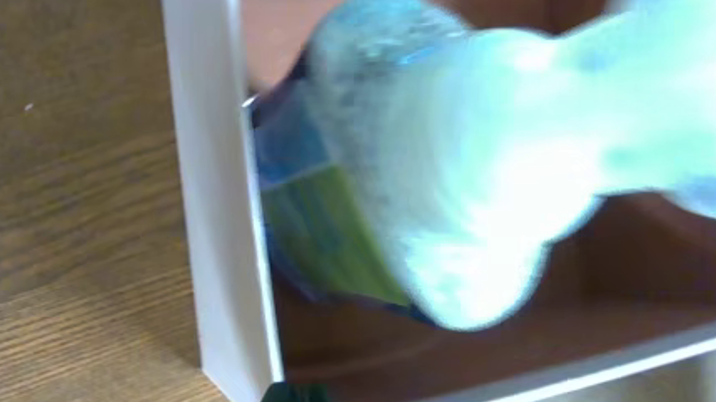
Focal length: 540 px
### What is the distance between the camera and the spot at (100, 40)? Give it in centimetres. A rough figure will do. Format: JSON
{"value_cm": 19}

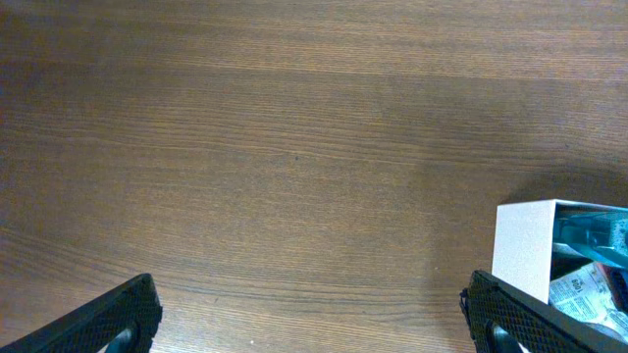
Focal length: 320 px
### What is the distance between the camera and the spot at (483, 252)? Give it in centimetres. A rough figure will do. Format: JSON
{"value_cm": 33}

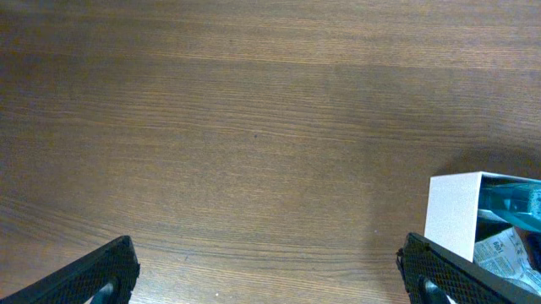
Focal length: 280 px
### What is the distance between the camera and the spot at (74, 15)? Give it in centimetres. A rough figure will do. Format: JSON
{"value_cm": 43}

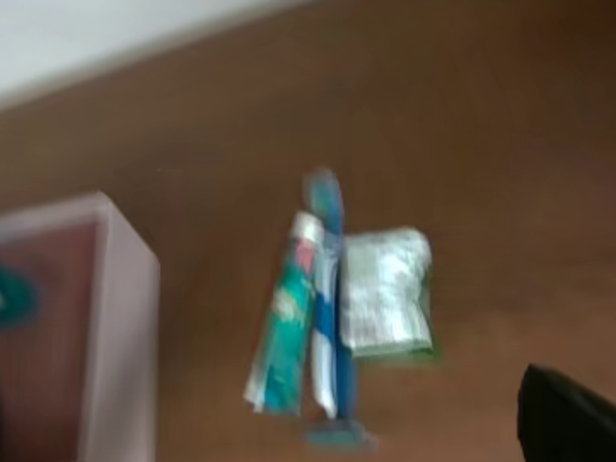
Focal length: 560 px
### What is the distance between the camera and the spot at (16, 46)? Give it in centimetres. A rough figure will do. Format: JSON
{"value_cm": 60}

